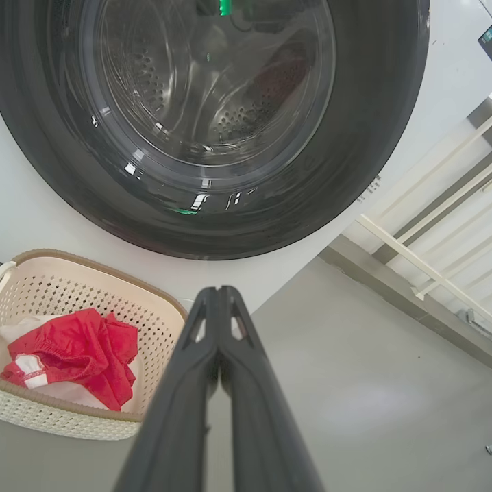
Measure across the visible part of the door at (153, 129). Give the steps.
Real size ≈ 46.7 cm
Edges: (8, 129), (403, 129)
Size in the image = 403 − 8 = 395 px
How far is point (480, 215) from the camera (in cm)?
150.3
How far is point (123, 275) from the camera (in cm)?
54.9
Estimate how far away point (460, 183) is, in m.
1.488
